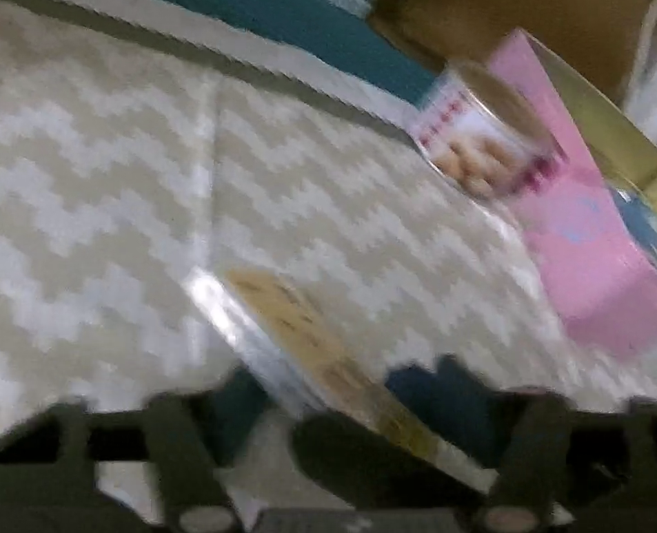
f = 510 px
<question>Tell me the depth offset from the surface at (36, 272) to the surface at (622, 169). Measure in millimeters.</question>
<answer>403</answer>
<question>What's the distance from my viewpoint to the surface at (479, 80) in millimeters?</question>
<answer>298</answer>
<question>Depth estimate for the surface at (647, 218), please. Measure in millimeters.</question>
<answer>390</answer>
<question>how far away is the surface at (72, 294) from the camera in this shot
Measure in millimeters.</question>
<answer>141</answer>
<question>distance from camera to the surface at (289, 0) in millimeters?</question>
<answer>369</answer>
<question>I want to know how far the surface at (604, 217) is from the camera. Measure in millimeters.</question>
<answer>259</answer>
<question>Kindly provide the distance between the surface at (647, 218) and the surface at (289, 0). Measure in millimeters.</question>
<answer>359</answer>
